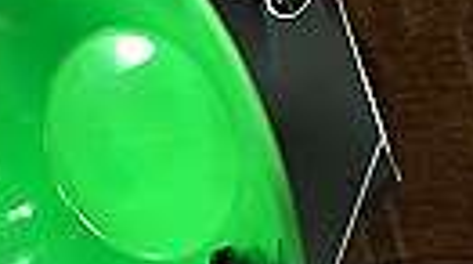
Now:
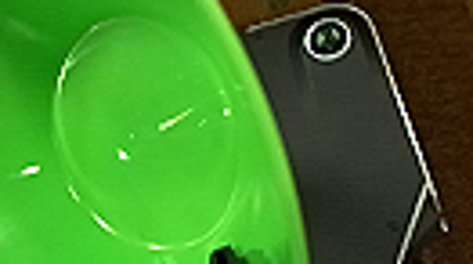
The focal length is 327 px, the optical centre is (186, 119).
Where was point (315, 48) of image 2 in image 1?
[275, 5]
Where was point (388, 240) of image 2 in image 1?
[344, 195]
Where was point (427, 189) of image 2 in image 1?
[383, 143]
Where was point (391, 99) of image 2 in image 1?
[348, 50]
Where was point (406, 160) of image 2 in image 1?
[363, 115]
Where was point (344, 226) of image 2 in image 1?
[305, 181]
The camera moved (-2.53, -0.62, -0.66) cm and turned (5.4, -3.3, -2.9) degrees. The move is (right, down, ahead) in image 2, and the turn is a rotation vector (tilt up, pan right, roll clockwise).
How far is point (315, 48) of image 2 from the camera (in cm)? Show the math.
Match in image 1: (275, 5)
Lens distortion: small
With the camera's turn undone = (275, 5) rotated by (-5.4, 3.3, 2.9) degrees = (298, 42)
Shift in x = 298 - 315 = -17 px
Pixels from centre = 298 - 186 = 112 px
Depth = (focal length * move right - pixels from centre * move ahead) / shift = (327 * (-2.53) - 112 * (-0.66)) / (-17) = (-827.31 - (-73.92)) / (-17) = -753.39 / (-17) = 44.3 cm
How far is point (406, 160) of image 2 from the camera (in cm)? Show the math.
Match in image 1: (363, 115)
Lens distortion: small
With the camera's turn undone = (363, 115) rotated by (-5.4, 3.3, 2.9) degrees = (388, 156)
Shift in x = 388 - 406 = -18 px
Pixels from centre = 388 - 186 = 202 px
Depth = (focal length * move right - pixels from centre * move ahead) / shift = (327 * (-2.53) - 202 * (-0.66)) / (-18) = (-827.31 - (-133.32)) / (-18) = -693.99 / (-18) = 38.6 cm
